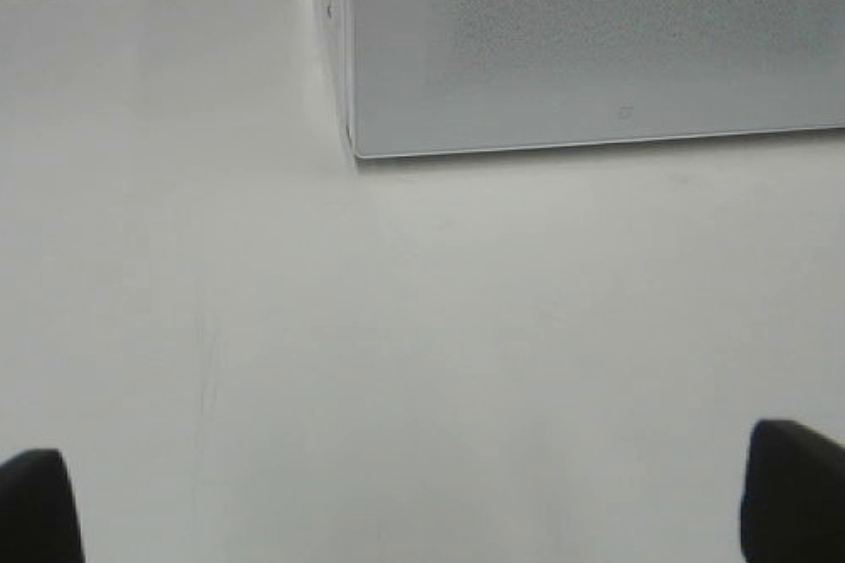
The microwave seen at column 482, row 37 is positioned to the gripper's right.
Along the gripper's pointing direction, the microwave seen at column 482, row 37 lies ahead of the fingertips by 15 inches.
